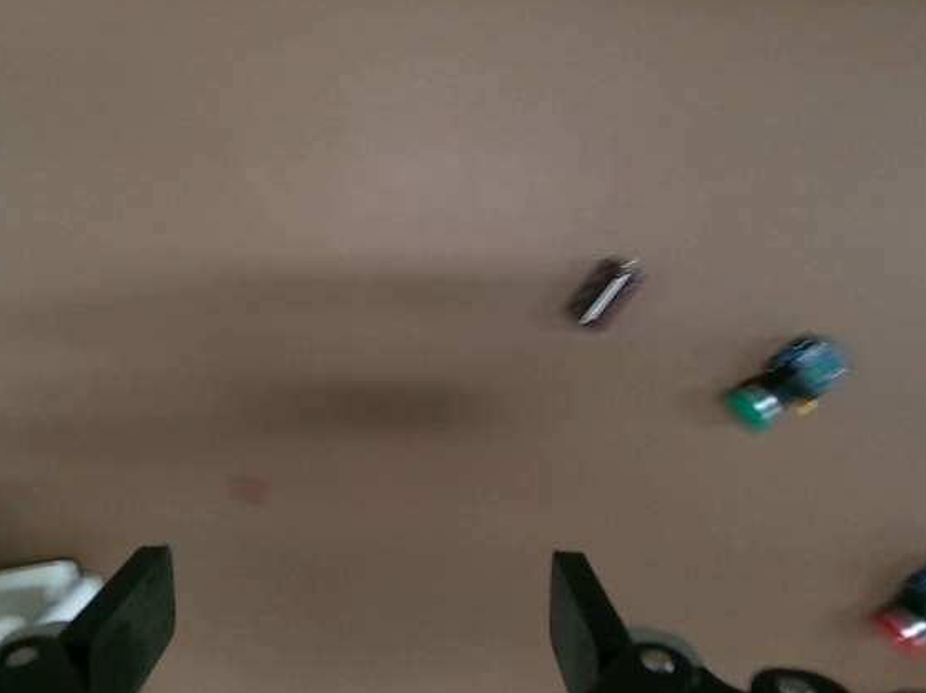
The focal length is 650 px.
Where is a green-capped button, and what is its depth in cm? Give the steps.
Location: (780, 386)
Opposite edges: (743, 421), (836, 346)
Apparent size = sqrt((836 - 743)**2 + (421 - 346)**2) = 119 px
Actual size ~ 8.5 cm
Depth = focal length * actual size / apparent size = 650 * 8.5 / 119 = 46.4 cm
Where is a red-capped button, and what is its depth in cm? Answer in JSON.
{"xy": [908, 619], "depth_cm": 50.3}
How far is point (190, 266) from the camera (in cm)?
49.2
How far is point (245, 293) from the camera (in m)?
0.49
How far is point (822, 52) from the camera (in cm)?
45.4
